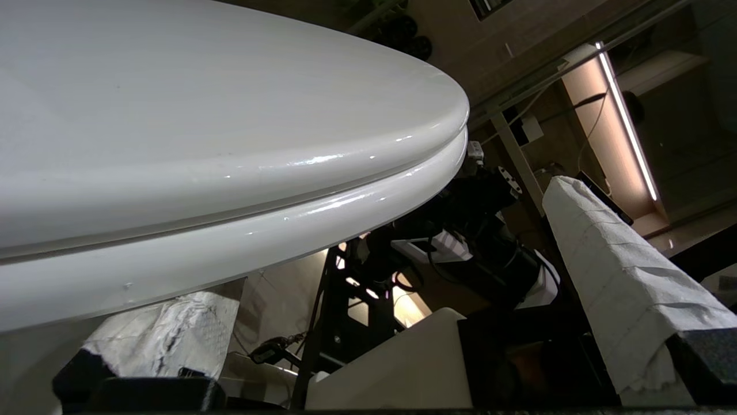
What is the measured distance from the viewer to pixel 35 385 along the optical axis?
40.1 cm

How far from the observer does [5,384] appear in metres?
0.389
